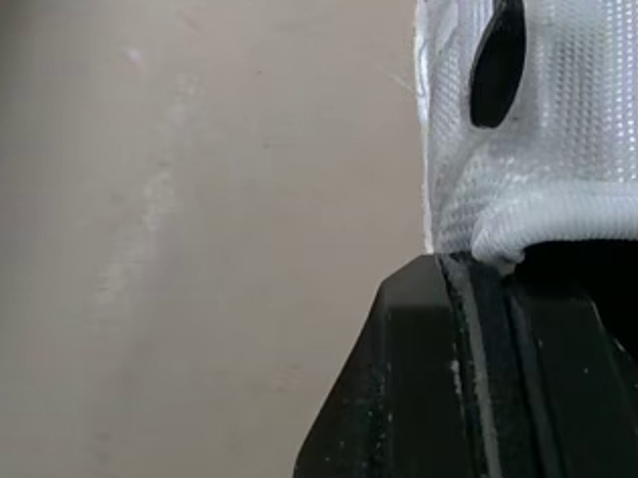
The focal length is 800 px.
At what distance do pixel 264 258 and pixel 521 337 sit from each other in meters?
0.061

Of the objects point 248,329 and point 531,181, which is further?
point 248,329

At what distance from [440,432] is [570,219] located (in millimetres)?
29

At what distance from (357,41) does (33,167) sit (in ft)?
0.194

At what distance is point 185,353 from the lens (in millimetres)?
118

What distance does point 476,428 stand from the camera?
6.2 cm

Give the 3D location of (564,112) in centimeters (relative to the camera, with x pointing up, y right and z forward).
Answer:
(1.4, 2.7, 8.6)

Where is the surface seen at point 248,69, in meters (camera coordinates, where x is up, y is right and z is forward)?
(0.030, -0.012, 0.140)

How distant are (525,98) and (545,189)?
0.013 m

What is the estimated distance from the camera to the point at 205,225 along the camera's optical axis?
12.7 cm

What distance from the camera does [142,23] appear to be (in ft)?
0.488

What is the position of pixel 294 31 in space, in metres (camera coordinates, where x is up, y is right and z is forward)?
(0.037, -0.004, 0.143)

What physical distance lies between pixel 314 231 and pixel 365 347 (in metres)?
0.053

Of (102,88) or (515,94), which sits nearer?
(515,94)

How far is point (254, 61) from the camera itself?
0.463 feet

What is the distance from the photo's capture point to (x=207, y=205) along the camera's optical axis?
0.423ft

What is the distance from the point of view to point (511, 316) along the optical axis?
0.071 m

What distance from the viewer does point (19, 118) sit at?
0.142m

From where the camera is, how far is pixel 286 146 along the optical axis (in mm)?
132

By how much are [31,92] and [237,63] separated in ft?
0.121

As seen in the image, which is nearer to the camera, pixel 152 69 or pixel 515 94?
pixel 515 94
